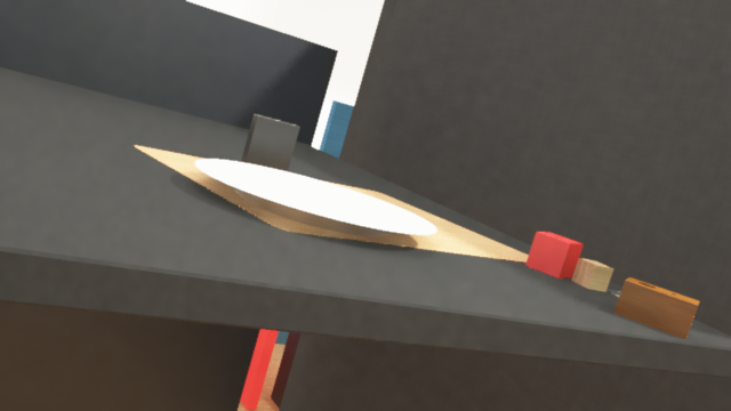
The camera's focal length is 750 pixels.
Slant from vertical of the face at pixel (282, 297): 0°
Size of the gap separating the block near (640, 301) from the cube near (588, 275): 7.0 centimeters
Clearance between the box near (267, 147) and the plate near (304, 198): 6.0 centimeters
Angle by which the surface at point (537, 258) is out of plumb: 0°
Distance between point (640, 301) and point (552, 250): 13.9 centimeters
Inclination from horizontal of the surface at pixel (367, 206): 17°
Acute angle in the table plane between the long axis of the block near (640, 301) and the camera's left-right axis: 28°
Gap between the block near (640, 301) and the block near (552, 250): 8.9 centimeters
